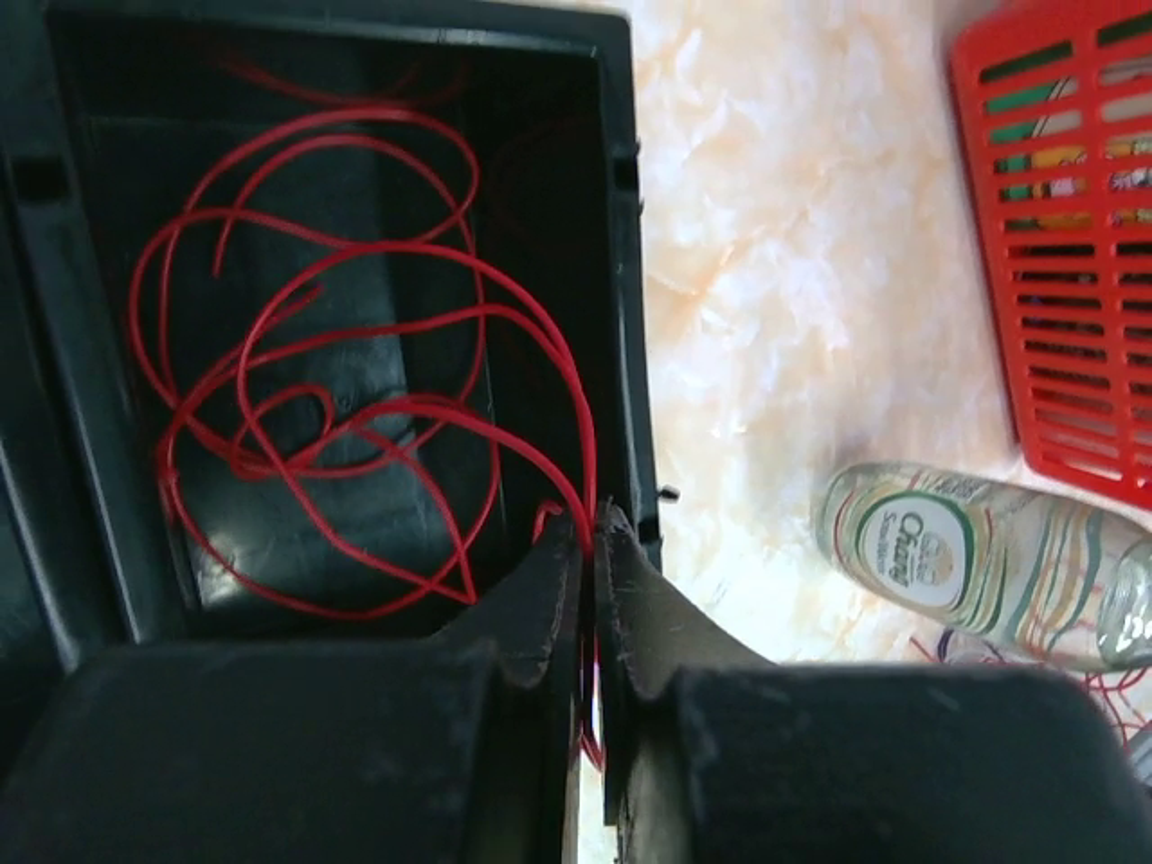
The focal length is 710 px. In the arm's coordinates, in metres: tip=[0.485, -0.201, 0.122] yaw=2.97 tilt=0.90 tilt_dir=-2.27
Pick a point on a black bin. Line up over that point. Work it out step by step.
Black bin: at (126, 98)
Where the gripper would land: (435, 461)
Offset right in the image ≈ -0.079 m
Offset up in the image ≈ 0.094 m
Image right, in the arm's axes = (cos(yaw), sin(yaw)) = (cos(2.97), sin(2.97)) = (-0.985, 0.171)
Image up, in the arm's axes = (-sin(yaw), cos(yaw)) = (-0.171, -0.985)
Move = offset right * image right + offset up * image up = -0.079 * (-0.985, 0.171) + 0.094 * (-0.171, -0.985) = (0.062, -0.106) m
Target = tip + move = (0.485, -0.201) + (0.062, -0.106) = (0.547, -0.307) m
Length of the move = sqrt(0.062^2 + (-0.106)^2) = 0.123 m
Lined up to begin with (within 0.02 m)? 0.123 >= 0.02, so no
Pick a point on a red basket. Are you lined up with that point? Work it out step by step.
Red basket: at (1050, 72)
Where the gripper would land: (435, 461)
Offset right in the image ≈ 0.253 m
Offset up in the image ≈ 0.151 m
Image right, in the arm's axes = (cos(yaw), sin(yaw)) = (cos(2.97), sin(2.97)) = (-0.985, 0.171)
Image up, in the arm's axes = (-sin(yaw), cos(yaw)) = (-0.171, -0.985)
Move = offset right * image right + offset up * image up = 0.253 * (-0.985, 0.171) + 0.151 * (-0.171, -0.985) = (-0.275, -0.105) m
Target = tip + move = (0.485, -0.201) + (-0.275, -0.105) = (0.210, -0.306) m
Length of the move = sqrt((-0.275)^2 + (-0.105)^2) = 0.294 m
Lined up (within 0.02 m)? 0.294 >= 0.02, so no
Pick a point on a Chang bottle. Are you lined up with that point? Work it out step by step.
Chang bottle: at (1041, 575)
Where the gripper would land: (435, 461)
Offset right in the image ≈ 0.190 m
Offset up in the image ≈ -0.045 m
Image right, in the arm's axes = (cos(yaw), sin(yaw)) = (cos(2.97), sin(2.97)) = (-0.985, 0.171)
Image up, in the arm's axes = (-sin(yaw), cos(yaw)) = (-0.171, -0.985)
Move = offset right * image right + offset up * image up = 0.190 * (-0.985, 0.171) + (-0.045) * (-0.171, -0.985) = (-0.179, 0.077) m
Target = tip + move = (0.485, -0.201) + (-0.179, 0.077) = (0.306, -0.124) m
Length of the move = sqrt((-0.179)^2 + 0.077^2) = 0.195 m
Lined up (within 0.02 m)? 0.195 >= 0.02, so no
